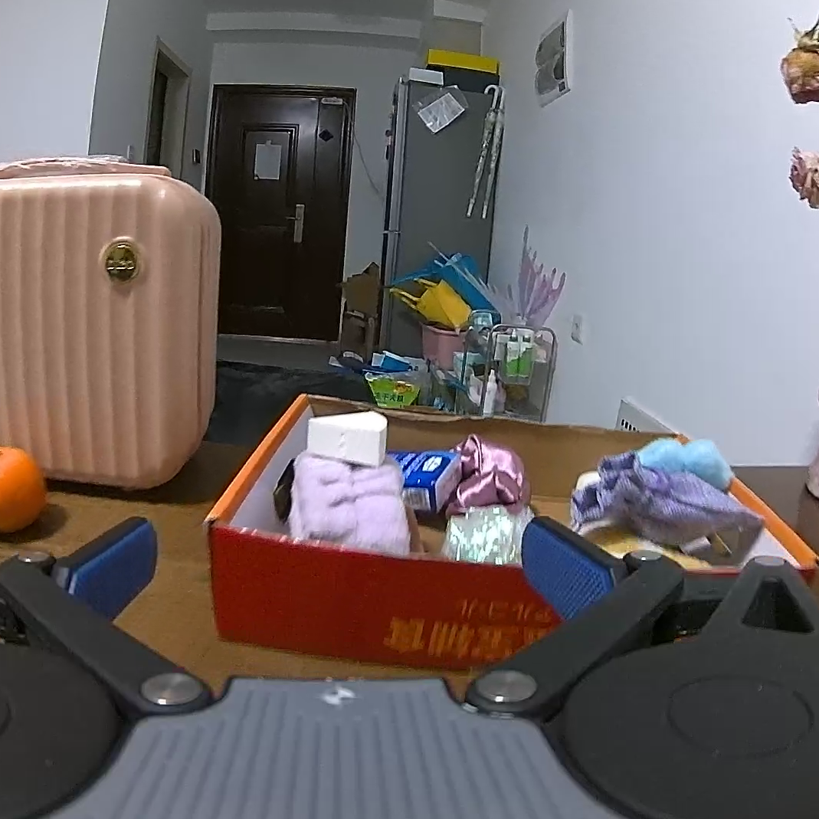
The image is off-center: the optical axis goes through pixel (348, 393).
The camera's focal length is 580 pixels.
Question: Estimate the camera-relative 3D coordinates of the white sponge. Units: m. Axes: x forward, y right, z down.
Answer: (0.301, 0.003, 0.030)

